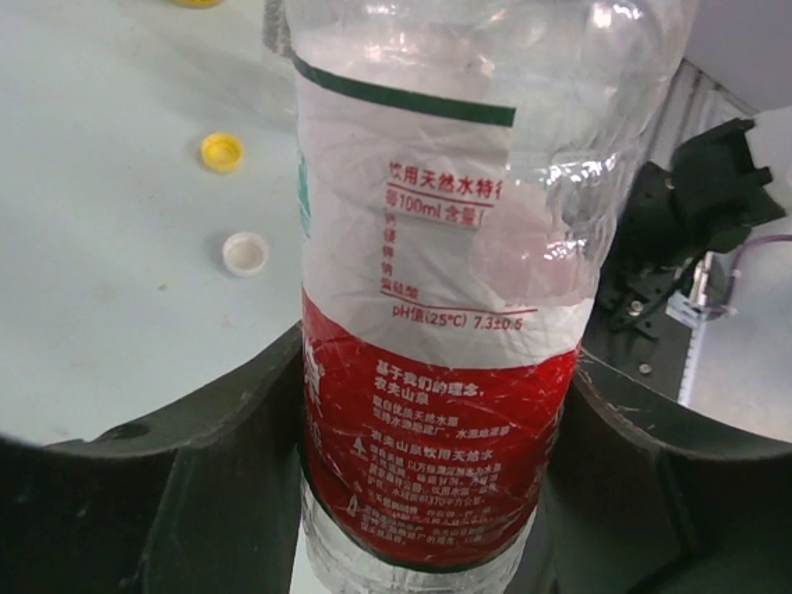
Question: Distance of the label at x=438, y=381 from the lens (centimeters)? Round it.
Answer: 8

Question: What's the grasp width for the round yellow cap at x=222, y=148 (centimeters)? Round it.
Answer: 3

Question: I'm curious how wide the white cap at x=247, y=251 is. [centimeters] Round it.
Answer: 3

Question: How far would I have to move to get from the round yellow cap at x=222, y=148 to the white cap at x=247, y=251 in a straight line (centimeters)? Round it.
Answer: 9

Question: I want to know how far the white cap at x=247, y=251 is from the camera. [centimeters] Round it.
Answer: 40

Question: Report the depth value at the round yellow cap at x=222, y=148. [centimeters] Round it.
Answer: 43

